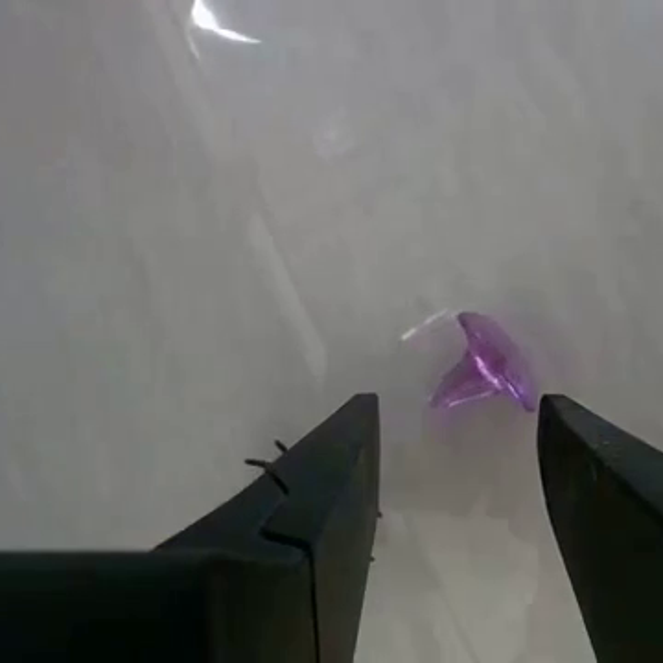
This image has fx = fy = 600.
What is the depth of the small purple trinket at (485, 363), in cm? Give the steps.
Actual size: about 1.7 cm
Edge pixels: (484, 396), (487, 317)
Size in the image = sqrt((487 - 484)^2 + (396 - 317)^2) = 79 px
Distance = focal length * actual size / size in the image = 600 * 1.7 / 79 = 12.9 cm
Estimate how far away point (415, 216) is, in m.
0.134
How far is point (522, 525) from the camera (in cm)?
13.0
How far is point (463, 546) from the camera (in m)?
0.132
